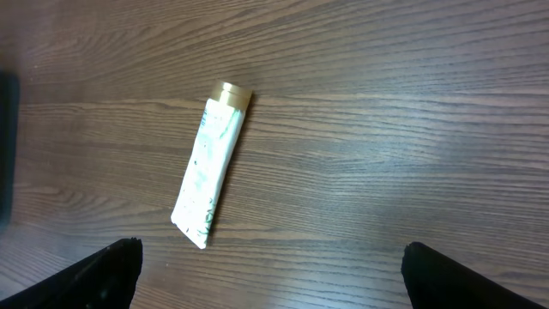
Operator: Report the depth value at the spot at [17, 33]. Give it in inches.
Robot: Approximately 23.8 in.
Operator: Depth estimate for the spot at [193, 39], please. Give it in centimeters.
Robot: 40.9 cm or so.
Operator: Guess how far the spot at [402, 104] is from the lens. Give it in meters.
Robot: I'd estimate 0.293 m.
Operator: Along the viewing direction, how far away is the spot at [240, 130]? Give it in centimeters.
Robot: 36.9 cm.
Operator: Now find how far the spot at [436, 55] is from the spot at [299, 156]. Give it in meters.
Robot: Around 0.179 m, point to point.
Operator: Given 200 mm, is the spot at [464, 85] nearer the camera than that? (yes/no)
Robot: No
